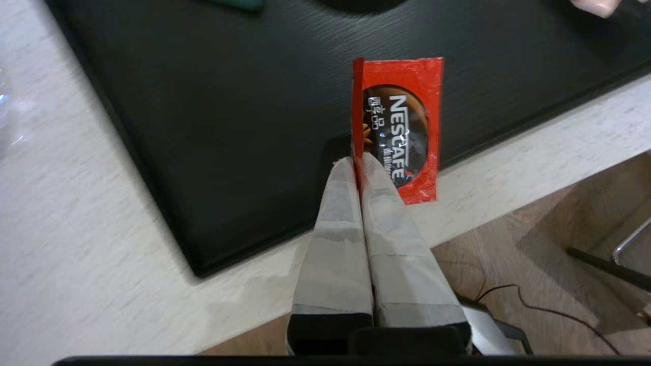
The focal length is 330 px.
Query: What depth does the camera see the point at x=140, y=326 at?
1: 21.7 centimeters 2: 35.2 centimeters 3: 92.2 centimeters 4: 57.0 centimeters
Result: 1
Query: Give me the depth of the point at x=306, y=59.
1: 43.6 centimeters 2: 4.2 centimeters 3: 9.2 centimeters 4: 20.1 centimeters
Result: 4
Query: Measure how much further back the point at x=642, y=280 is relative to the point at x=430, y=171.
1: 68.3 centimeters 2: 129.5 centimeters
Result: 1
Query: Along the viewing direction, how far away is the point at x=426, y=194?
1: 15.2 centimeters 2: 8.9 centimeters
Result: 1
